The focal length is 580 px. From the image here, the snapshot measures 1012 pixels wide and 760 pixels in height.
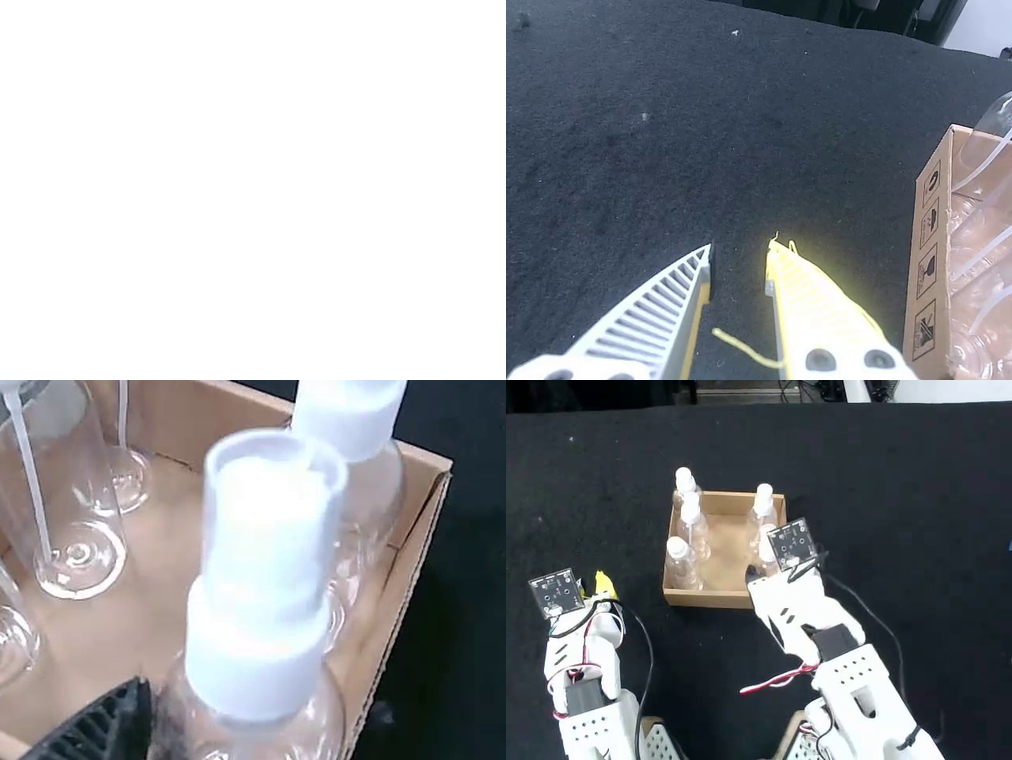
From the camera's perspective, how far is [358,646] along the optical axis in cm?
21.7

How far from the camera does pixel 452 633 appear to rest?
0.737 ft

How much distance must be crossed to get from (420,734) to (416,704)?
0.036 feet

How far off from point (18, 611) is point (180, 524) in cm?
7.9

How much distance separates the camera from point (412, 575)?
0.622 ft

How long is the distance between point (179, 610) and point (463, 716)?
0.361ft

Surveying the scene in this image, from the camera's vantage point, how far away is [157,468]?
0.832 feet

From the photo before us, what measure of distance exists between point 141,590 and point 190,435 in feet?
0.22

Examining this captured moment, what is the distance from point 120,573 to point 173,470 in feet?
0.17

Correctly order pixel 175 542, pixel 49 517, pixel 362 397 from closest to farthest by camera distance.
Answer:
pixel 362 397 → pixel 49 517 → pixel 175 542

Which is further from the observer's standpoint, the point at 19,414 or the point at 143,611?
the point at 143,611

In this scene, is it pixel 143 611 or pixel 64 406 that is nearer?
pixel 64 406

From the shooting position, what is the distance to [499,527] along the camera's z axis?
0.25m

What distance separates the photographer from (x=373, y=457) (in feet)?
0.48

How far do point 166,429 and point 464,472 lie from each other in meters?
0.13

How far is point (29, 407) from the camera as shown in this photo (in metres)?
0.14

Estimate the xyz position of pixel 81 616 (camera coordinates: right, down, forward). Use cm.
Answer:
(-6.7, 1.8, 22.2)

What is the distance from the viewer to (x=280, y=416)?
21.9cm

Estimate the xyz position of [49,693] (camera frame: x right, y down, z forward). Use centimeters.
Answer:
(-7.5, 4.5, 20.7)

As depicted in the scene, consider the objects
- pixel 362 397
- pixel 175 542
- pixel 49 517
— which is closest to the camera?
pixel 362 397

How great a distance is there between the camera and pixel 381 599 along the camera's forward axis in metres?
0.22

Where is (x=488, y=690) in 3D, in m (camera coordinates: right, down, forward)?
(0.084, 0.043, 0.214)

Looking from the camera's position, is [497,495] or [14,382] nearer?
[14,382]
